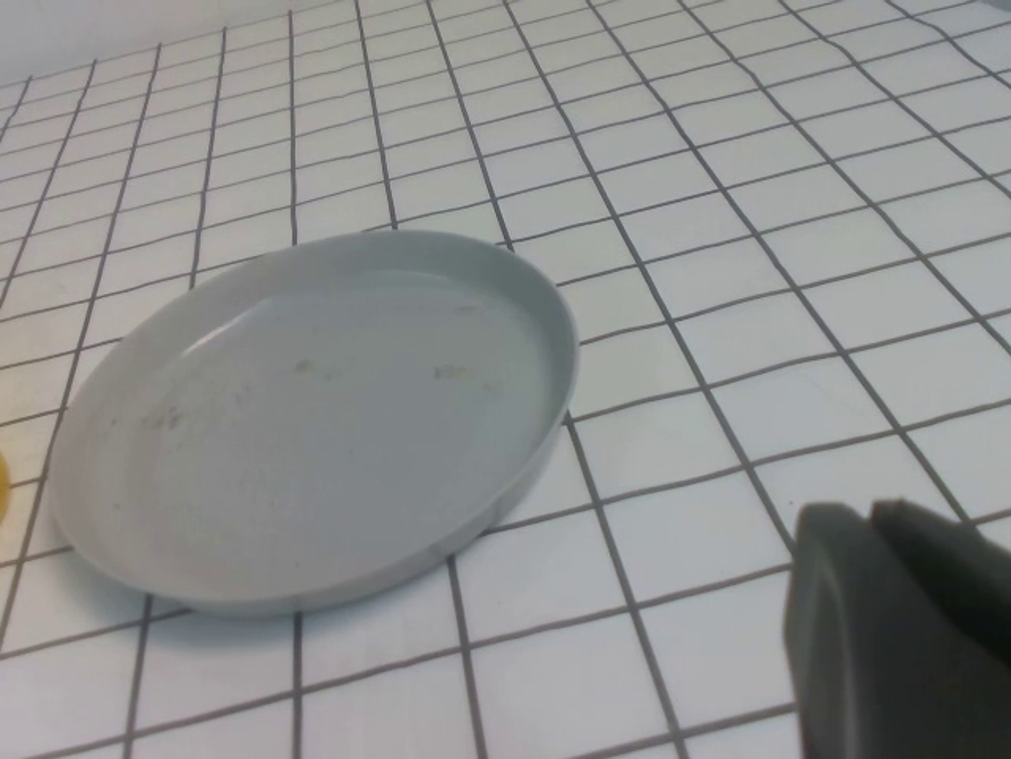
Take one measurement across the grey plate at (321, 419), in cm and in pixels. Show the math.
True size ≈ 18.7 cm
Edges: (56, 512), (576, 339)
Size in pixels = √((576 - 56)² + (512 - 339)²) = 548 px
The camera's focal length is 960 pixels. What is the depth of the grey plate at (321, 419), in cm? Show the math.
Depth = focal length × true size / size in pixels = 960 × 18.7 / 548 = 32.8 cm
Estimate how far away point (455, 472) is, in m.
0.322
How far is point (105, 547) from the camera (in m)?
0.319
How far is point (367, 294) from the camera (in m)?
0.407
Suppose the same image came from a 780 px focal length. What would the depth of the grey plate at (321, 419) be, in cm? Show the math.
Depth = focal length × true size / size in pixels = 780 × 18.7 / 548 = 26.6 cm
